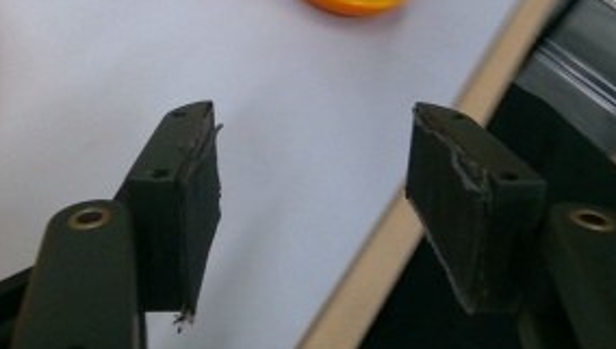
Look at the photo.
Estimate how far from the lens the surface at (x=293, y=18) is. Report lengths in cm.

Somewhere near 21.0 cm.

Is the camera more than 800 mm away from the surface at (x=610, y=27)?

Yep

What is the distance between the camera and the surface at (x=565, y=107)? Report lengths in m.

I'd estimate 1.201 m.

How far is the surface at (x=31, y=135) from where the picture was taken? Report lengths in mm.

157 mm, roughly.

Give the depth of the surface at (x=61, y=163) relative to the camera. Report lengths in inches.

The surface at (x=61, y=163) sits about 6.2 in away.

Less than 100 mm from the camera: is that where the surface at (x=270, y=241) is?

Nope

